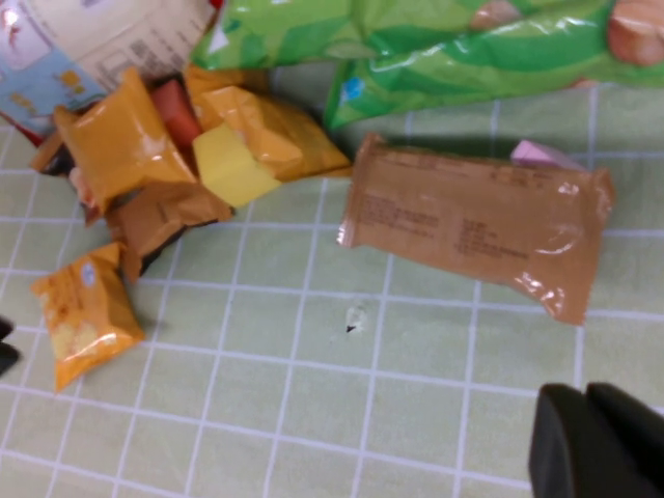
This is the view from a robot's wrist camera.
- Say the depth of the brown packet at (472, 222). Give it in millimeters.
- Roughly 280 millimeters.
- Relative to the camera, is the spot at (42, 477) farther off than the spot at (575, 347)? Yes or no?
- Yes.
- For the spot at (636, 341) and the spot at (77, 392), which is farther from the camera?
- The spot at (77, 392).
